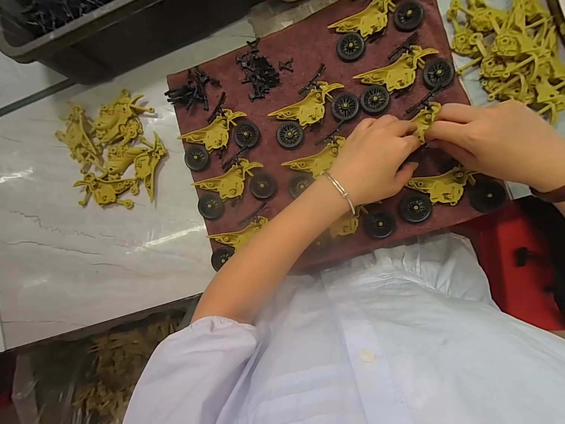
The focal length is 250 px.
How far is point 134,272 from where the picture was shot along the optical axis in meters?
0.386

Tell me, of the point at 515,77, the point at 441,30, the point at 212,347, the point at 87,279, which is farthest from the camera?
the point at 87,279

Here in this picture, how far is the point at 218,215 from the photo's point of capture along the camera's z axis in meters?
0.367

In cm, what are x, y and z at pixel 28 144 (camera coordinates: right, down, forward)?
(-43.8, -11.7, 43.1)

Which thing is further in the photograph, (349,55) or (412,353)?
(349,55)

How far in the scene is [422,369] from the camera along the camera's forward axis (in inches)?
6.68

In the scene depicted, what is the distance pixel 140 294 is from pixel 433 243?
1.609 ft

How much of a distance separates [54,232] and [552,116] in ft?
2.375

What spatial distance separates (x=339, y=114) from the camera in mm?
343

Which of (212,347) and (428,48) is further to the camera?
(428,48)

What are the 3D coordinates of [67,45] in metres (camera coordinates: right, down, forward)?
(-0.282, -0.218, 0.327)

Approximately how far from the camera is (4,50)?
1.054 feet

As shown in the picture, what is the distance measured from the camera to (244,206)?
0.364 meters

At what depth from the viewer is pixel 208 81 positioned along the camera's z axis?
0.376 meters

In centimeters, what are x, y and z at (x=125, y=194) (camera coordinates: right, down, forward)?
(-24.7, -2.7, 39.4)

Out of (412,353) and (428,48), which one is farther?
(428,48)

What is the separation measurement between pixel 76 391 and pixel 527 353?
841 millimetres

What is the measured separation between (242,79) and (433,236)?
0.424m

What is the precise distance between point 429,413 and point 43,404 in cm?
74.0

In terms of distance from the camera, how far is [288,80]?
360mm

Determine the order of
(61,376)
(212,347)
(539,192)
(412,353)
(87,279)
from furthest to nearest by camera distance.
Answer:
(61,376)
(87,279)
(539,192)
(212,347)
(412,353)

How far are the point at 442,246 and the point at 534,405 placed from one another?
0.322m

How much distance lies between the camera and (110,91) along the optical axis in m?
0.413
